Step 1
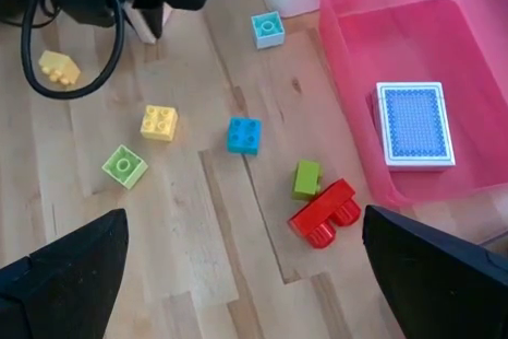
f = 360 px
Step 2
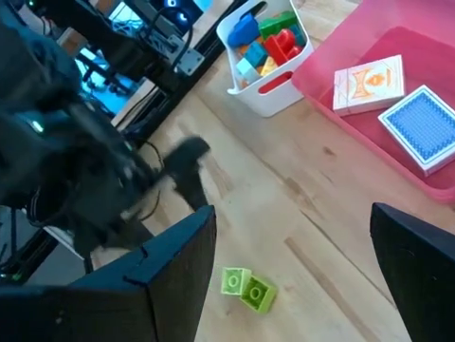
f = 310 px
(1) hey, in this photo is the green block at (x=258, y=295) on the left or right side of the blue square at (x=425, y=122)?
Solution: Left
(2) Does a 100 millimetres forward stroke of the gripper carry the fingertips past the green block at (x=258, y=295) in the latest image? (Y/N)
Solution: N
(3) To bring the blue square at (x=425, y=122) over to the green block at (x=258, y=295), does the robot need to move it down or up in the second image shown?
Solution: Down
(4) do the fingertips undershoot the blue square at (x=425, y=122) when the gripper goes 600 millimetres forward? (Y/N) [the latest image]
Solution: N
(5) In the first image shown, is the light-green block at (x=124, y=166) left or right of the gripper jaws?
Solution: Left
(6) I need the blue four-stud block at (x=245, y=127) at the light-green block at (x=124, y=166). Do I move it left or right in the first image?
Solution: Left
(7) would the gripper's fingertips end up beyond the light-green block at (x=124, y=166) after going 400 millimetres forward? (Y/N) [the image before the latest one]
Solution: Y
